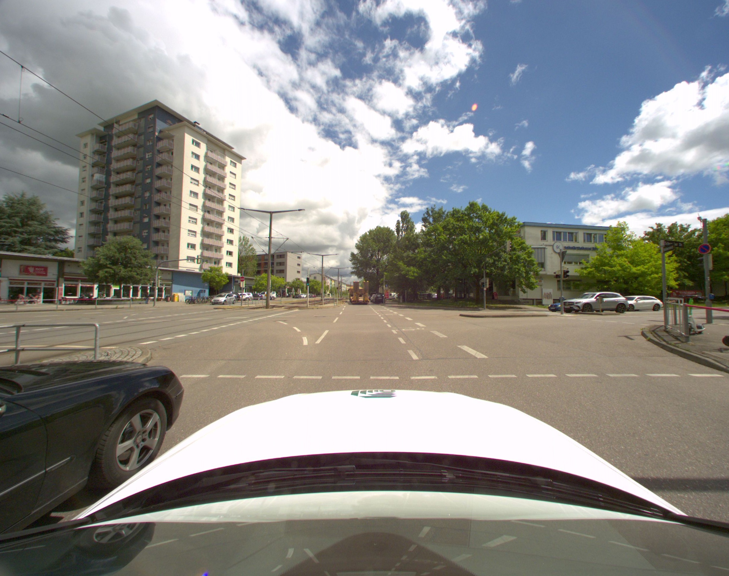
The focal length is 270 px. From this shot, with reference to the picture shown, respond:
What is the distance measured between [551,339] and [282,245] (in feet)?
79.7

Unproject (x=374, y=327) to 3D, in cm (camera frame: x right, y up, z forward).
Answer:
(19, -175, 1175)

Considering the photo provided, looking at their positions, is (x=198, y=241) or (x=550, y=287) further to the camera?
(x=198, y=241)

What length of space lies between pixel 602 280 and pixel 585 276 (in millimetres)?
2741

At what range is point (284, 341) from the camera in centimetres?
843

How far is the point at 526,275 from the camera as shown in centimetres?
2916

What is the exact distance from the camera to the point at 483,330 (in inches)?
411

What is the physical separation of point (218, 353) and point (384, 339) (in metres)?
4.71

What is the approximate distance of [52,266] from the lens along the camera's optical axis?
123ft

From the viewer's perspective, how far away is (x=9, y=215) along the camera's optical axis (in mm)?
47365

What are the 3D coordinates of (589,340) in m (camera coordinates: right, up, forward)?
(6.41, -1.56, 7.93)

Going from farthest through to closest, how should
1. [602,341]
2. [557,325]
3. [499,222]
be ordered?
[499,222] → [557,325] → [602,341]

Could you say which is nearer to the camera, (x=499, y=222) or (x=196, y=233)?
(x=499, y=222)

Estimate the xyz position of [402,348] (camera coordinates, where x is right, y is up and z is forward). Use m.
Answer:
(0.90, -1.65, 7.40)

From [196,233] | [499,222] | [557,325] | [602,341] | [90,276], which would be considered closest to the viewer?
[602,341]

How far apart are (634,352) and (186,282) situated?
206 feet

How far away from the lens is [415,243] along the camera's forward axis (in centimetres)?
4623

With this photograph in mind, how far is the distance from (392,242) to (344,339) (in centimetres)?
7078

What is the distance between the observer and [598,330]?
9836 millimetres

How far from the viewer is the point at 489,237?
2827cm

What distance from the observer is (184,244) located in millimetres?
56010

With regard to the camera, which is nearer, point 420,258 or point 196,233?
point 420,258

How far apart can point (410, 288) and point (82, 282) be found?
4905 cm
